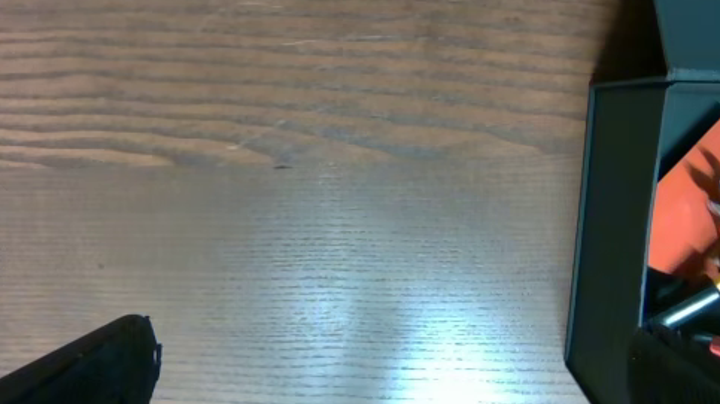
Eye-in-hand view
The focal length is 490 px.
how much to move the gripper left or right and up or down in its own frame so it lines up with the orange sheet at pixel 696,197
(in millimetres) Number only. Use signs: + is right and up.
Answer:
(178, -64)
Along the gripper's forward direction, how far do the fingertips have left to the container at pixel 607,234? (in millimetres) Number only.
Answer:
150
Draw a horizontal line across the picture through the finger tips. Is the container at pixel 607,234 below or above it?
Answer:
above
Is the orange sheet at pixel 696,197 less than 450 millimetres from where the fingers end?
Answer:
yes
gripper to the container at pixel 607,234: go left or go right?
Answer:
right
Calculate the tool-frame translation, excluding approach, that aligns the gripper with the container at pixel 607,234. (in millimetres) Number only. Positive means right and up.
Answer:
(115, -72)
